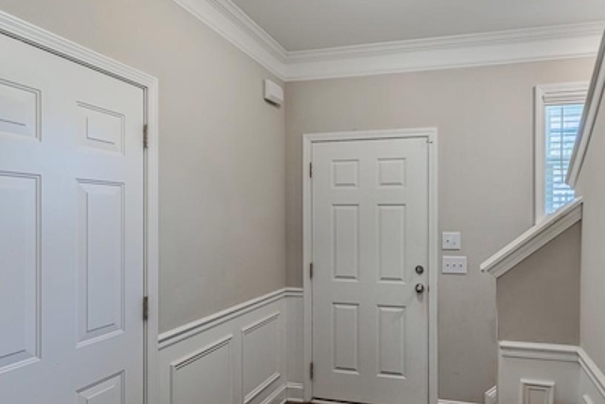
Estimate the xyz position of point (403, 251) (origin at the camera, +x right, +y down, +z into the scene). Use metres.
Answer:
(0.74, 0.36, 2.95)

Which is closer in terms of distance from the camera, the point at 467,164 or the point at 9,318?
the point at 9,318

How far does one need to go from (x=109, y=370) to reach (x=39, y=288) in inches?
18.9

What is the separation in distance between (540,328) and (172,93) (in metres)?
2.04

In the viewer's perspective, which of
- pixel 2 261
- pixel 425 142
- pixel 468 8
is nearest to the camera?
pixel 2 261

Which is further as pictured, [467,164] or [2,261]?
[467,164]

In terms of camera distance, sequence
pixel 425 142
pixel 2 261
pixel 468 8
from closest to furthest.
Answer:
1. pixel 2 261
2. pixel 468 8
3. pixel 425 142

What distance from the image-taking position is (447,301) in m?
2.80

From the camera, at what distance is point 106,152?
185 cm

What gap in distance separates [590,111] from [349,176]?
186cm

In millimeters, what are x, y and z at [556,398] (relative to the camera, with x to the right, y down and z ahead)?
(1062, 823, 1557)

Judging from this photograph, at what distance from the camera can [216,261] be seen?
250 cm

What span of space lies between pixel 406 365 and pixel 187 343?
61.5 inches

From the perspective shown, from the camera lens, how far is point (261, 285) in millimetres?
2975

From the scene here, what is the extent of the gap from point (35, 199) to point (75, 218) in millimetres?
158

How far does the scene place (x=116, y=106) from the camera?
6.26ft

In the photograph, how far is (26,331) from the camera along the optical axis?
5.03ft

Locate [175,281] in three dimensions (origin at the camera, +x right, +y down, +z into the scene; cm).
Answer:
(-61, 40, 219)

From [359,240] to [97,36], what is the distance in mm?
1985

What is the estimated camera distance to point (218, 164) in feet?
8.42

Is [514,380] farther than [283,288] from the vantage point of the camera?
No

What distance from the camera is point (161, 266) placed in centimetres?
211

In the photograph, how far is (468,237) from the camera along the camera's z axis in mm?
2767
